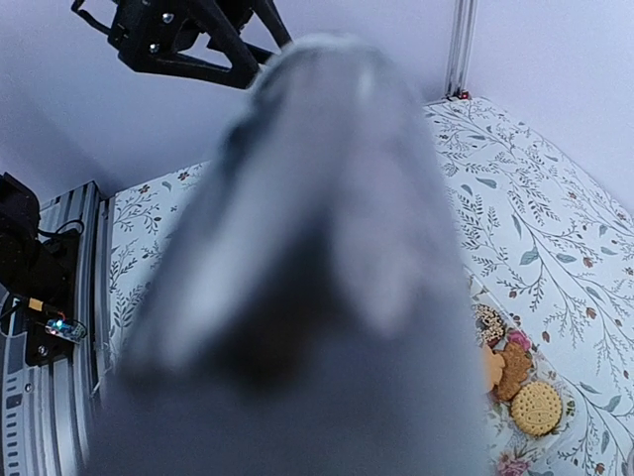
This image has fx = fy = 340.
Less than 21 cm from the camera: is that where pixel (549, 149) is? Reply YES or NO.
NO
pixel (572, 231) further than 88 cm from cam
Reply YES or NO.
NO
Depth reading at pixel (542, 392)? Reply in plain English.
It's 22.2 cm away.
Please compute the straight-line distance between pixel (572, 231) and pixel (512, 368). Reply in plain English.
Somewhere around 23.3 cm.
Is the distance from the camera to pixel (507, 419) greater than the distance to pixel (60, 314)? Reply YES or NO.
NO
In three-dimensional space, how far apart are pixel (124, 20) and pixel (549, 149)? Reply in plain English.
Somewhere around 60.7 cm.
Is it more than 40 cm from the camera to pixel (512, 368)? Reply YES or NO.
NO
